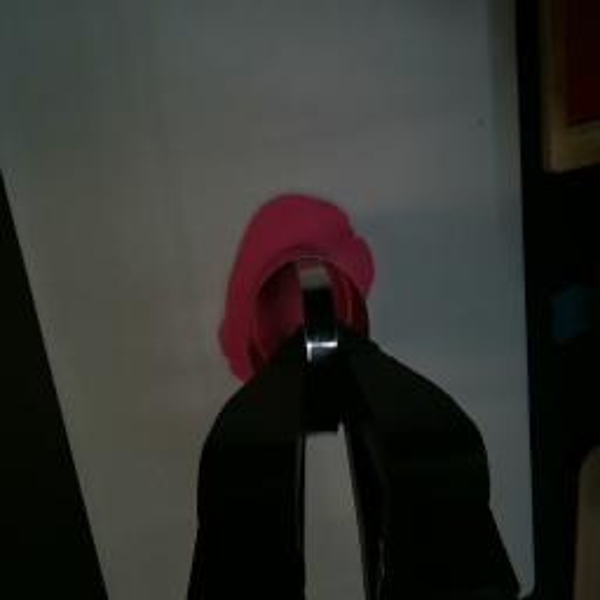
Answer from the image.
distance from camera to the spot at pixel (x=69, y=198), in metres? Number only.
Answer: 0.187
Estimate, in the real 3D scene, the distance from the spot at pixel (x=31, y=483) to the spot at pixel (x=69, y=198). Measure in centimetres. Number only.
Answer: 12.2
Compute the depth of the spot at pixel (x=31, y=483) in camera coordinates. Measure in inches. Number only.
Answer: 8.0
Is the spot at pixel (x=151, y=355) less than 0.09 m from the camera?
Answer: No.
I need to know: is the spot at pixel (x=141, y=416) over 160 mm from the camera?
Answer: Yes.
